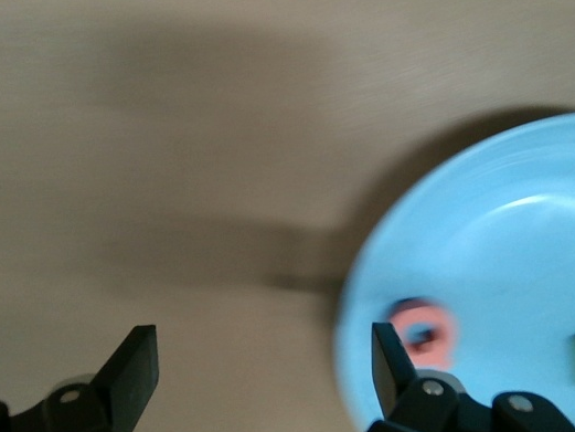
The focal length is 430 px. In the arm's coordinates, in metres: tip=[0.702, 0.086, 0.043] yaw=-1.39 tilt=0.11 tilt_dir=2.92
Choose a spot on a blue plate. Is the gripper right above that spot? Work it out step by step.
Blue plate: at (518, 236)
Spot straight below the gripper: (272, 284)
Gap right in the picture ≈ 0.114 m
Gap up in the picture ≈ 0.026 m
Picture right, in the arm's axes = (cos(yaw), sin(yaw)) = (cos(-1.39), sin(-1.39)) = (0.180, -0.984)
Picture up, in the arm's axes = (-sin(yaw), cos(yaw)) = (0.984, 0.180)
Move = gap right · picture right + gap up · picture up = 0.114 · (0.180, -0.984) + 0.026 · (0.984, 0.180) = (0.046, -0.107) m
Goal = tip + move = (0.702, 0.086) + (0.046, -0.107) = (0.748, -0.021) m
Distance to move = √(0.046² + (-0.107)²) = 0.116 m
Lined up (within 0.02 m)? 0.116 ≥ 0.02, so no
